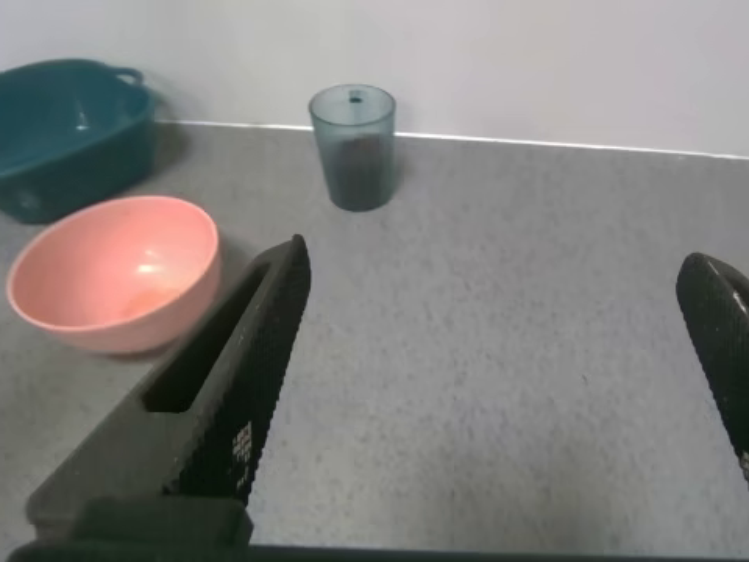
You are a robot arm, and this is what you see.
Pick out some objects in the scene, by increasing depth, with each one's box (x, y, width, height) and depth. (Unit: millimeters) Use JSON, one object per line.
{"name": "pink bowl", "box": [6, 197, 214, 156], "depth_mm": 448}
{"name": "teal plastic cup", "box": [309, 84, 87, 127], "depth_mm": 526}

